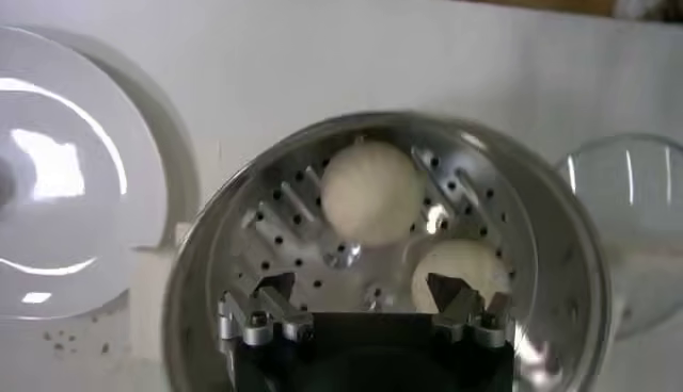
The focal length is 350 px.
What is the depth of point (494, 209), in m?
0.291
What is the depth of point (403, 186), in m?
0.240
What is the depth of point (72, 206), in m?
0.409
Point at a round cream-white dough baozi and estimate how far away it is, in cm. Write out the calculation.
Position in the image: (374, 190)
Opposite edges: (372, 142), (372, 245)
Size in pixels = 245 - 142 = 103 px
True size ~ 7.4 cm
Distance from the camera = focal length * true size / size in pixels = 350 * 7.4 / 103 = 25.1 cm
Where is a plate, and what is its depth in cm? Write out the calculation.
Position in the image: (83, 197)
Opposite edges: (83, 58), (83, 311)
Size in pixels = 311 - 58 = 253 px
True size ~ 28.6 cm
Distance from the camera = focal length * true size / size in pixels = 350 * 28.6 / 253 = 39.6 cm
